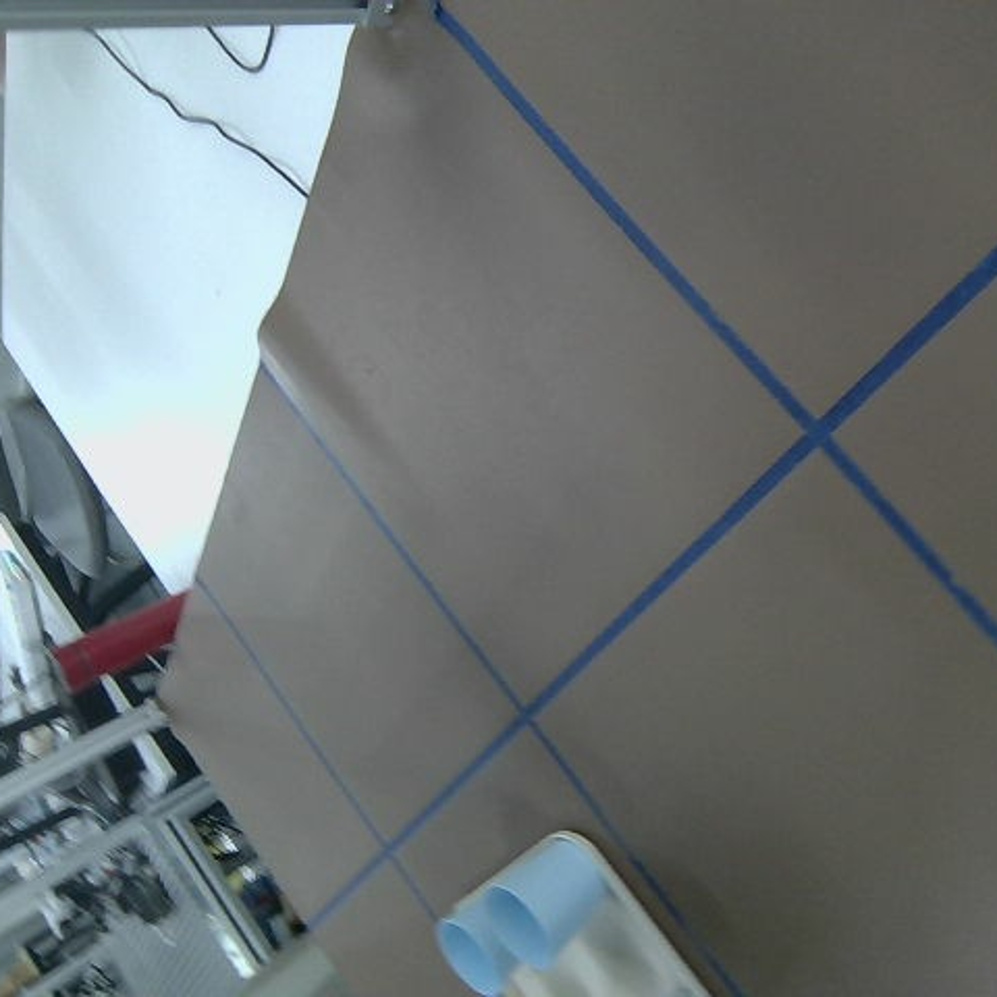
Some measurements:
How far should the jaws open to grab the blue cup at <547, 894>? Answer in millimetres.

99 millimetres

